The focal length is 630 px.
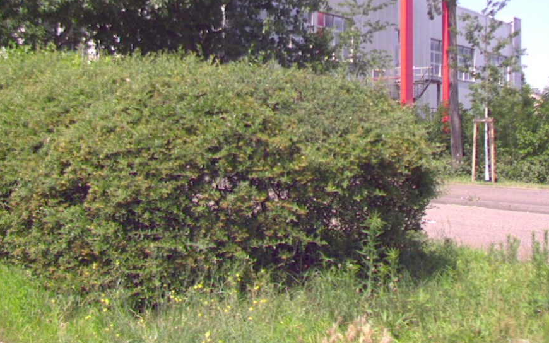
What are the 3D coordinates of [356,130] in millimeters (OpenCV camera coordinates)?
(573, -278, 4359)

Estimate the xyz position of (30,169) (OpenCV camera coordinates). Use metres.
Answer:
(-1.89, -0.02, 4.94)

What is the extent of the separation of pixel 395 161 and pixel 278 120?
0.87 metres

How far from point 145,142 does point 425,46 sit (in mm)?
49101

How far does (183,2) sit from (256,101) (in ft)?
51.5

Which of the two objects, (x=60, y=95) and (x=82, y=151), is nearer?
(x=82, y=151)

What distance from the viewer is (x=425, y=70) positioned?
166 ft

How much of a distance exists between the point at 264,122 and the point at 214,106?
0.41 meters

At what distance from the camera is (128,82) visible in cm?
487

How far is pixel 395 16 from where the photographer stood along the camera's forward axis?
47.0 m

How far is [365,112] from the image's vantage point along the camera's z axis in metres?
4.49

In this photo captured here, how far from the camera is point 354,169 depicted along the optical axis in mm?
4125

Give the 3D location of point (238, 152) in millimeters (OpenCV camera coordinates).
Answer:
(-236, -127, 4146)

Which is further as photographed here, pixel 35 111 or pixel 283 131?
pixel 35 111

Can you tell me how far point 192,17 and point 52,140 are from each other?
58.4 feet

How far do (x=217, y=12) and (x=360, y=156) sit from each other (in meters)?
20.2

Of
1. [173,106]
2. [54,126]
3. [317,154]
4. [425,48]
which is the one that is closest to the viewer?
[317,154]

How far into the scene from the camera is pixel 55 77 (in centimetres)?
641

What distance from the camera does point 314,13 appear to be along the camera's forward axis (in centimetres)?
2358

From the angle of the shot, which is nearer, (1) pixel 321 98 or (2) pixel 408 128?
(2) pixel 408 128

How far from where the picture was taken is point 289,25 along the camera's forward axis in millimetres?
24028

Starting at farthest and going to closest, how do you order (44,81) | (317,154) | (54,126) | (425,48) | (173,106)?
(425,48) → (44,81) → (54,126) → (173,106) → (317,154)

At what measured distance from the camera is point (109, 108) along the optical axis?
4.70 meters
